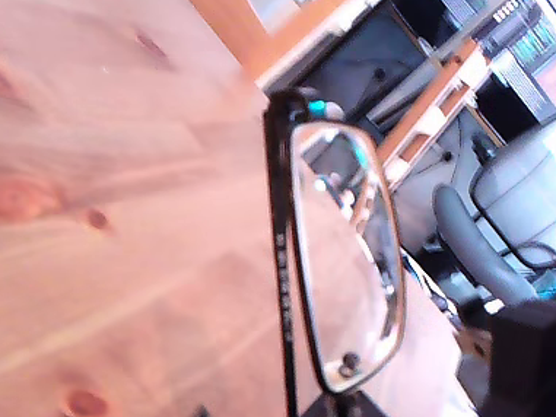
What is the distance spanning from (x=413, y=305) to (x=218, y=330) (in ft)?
0.954

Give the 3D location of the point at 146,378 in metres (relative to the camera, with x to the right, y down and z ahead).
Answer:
(-0.053, 0.068, 0.263)

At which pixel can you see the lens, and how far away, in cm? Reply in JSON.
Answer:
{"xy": [345, 261], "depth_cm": 12.7}

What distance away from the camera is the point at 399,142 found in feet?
4.647

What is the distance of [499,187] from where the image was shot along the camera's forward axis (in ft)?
9.985

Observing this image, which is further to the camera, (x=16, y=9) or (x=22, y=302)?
(x=16, y=9)

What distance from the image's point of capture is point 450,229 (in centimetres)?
288.3

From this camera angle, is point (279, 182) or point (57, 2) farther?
point (57, 2)

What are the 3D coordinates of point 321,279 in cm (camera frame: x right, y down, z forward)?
(0.8, 1.3, 12.3)

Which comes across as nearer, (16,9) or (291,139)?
(291,139)

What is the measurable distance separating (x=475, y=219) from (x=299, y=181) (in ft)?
10.264

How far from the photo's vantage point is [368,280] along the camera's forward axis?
12.9cm

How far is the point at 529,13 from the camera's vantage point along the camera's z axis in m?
3.225

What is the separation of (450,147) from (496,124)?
255 millimetres

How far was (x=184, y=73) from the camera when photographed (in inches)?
20.63

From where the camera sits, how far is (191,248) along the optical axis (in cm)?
35.7

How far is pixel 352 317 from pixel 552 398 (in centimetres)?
7.4

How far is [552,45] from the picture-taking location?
10.553ft
